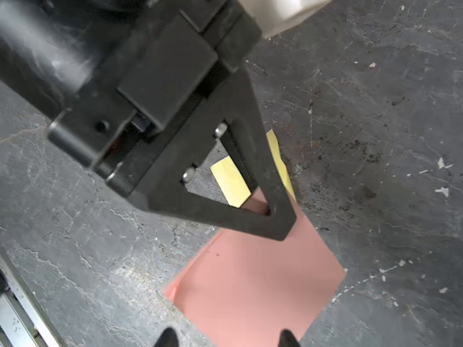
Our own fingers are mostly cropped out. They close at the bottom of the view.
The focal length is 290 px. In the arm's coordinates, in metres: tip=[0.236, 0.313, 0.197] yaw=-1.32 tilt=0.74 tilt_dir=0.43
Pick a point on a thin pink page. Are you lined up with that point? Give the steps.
Thin pink page: pixel (255, 286)
Where the gripper would land if lowered straight down: (248, 315)
Error right in the image ≈ 0.004 m
Error up in the image ≈ 0.013 m
Image right, in the arm's axes = (cos(yaw), sin(yaw)) = (cos(-1.32), sin(-1.32)) = (0.248, -0.969)
Image up, in the arm's axes = (-sin(yaw), cos(yaw)) = (0.969, 0.248)
Move = error right × image right + error up × image up = 0.004 × (0.248, -0.969) + 0.013 × (0.969, 0.248) = (0.014, -0.001) m
New position = tip + move = (0.236, 0.313) + (0.014, -0.001) = (0.250, 0.312) m
Length of the move = √(0.014² + (-0.001)²) = 0.014 m
Lined up (within 0.02 m)? 0.014 < 0.02, so yes
